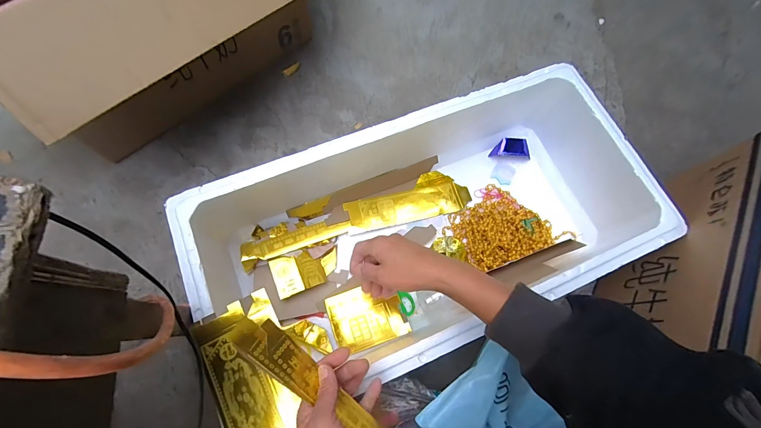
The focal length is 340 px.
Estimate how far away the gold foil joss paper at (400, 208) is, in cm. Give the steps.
Opposite edges: (349, 219), (468, 191)
True span ≈ 23.3 cm
Span in the image = √((468 - 349)² + (219 - 191)²) = 122 px
Distance from the camera = focal length × true span / span in the image = 340 × 23.3 / 122 = 64.9 cm
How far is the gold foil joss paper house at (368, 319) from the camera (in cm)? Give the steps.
Opposite edges: (331, 328), (400, 303)
True span ≈ 12.4 cm
Span in the image = √((400 - 331)² + (328 - 303)²) = 73 px
Distance from the camera = focal length × true span / span in the image = 340 × 12.4 / 73 = 57.8 cm
